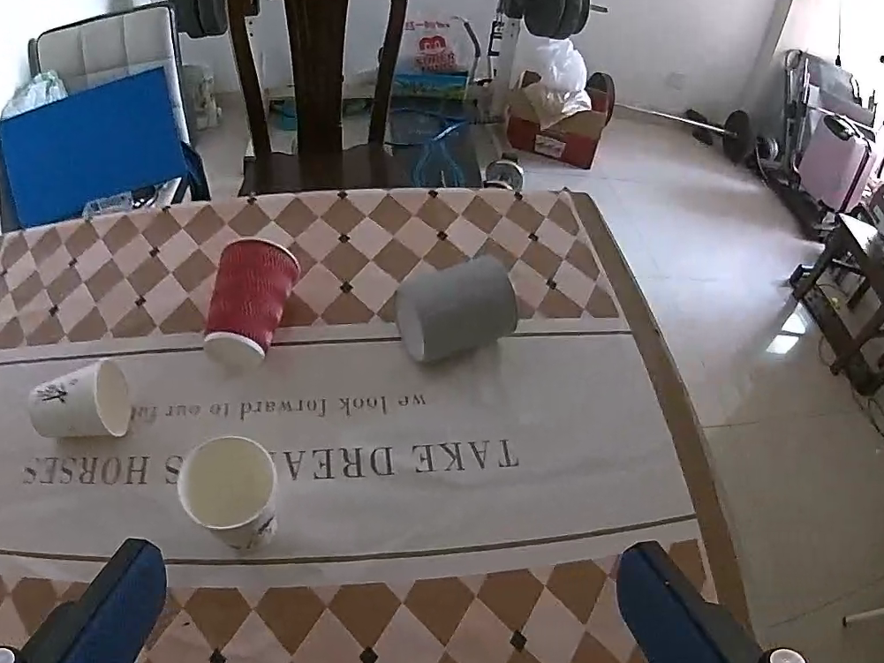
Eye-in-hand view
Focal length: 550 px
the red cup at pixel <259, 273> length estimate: 5.2 in
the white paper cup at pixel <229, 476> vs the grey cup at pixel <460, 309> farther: the grey cup
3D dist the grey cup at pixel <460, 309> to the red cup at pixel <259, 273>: 7.9 in
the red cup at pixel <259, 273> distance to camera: 20.5 in
